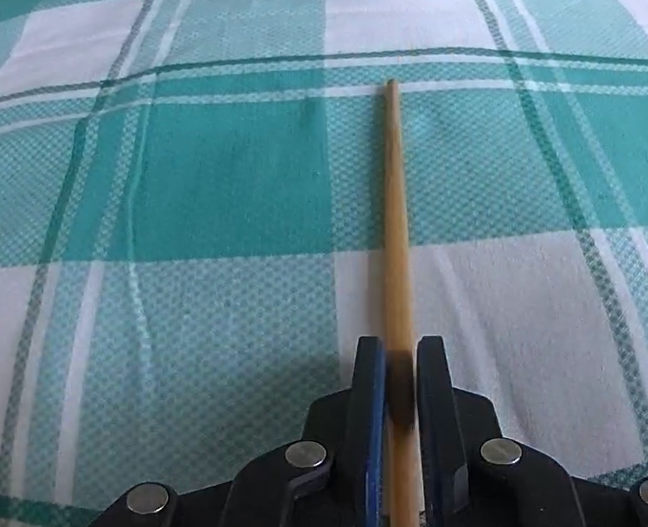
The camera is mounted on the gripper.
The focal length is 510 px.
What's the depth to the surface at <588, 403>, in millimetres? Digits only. 120
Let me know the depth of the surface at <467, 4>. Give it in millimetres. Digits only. 225
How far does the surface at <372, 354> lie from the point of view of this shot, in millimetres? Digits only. 112
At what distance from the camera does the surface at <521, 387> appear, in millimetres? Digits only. 125
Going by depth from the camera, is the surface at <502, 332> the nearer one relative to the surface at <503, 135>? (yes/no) Yes
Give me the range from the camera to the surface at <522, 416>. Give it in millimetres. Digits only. 121
